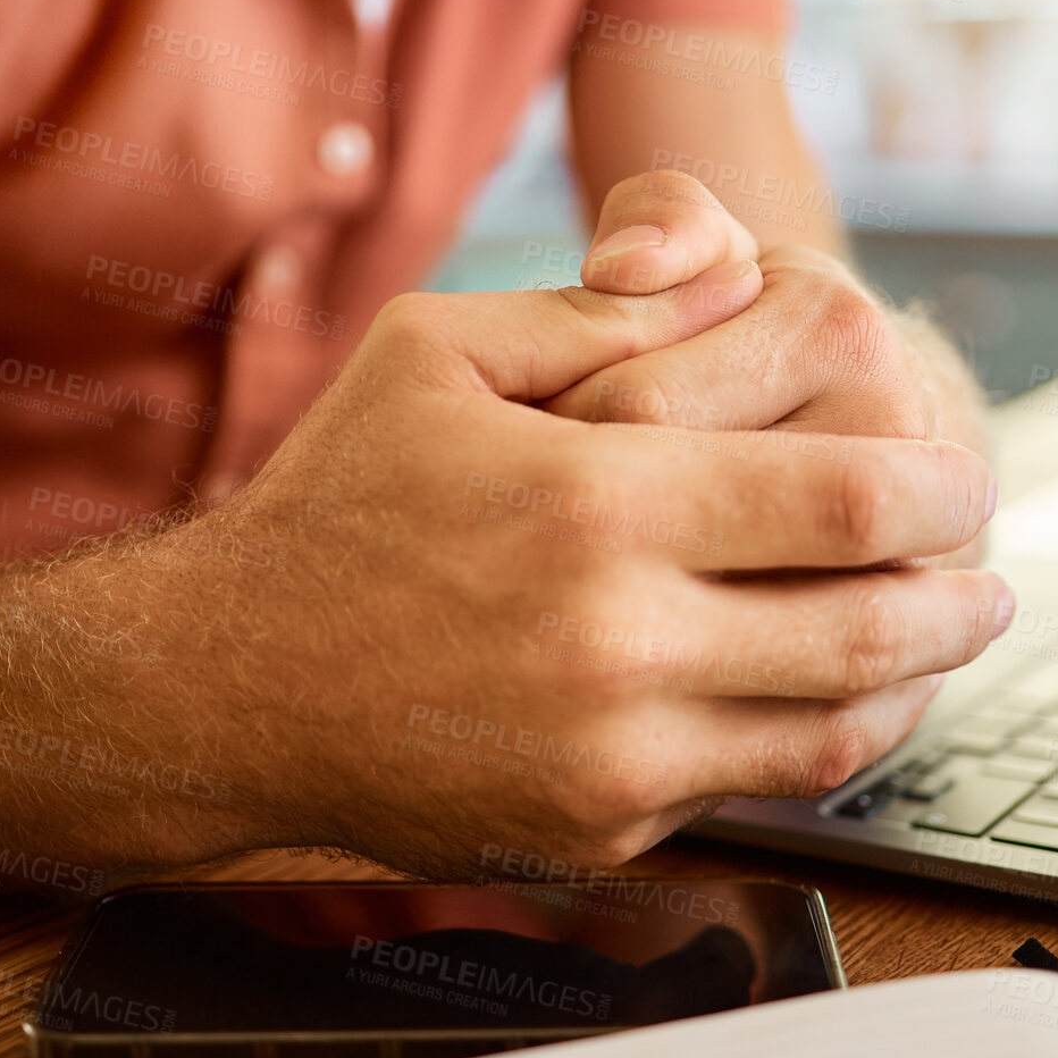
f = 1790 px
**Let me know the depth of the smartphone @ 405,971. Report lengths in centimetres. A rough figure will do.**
Approximately 30cm.

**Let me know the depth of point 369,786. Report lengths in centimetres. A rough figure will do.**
Approximately 32cm.

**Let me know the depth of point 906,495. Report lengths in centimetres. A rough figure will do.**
Approximately 32cm.

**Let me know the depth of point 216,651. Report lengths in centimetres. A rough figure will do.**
Approximately 33cm.

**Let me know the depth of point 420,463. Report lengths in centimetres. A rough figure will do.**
Approximately 32cm.

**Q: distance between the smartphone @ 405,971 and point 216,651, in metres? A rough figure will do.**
They're about 0.07m apart.

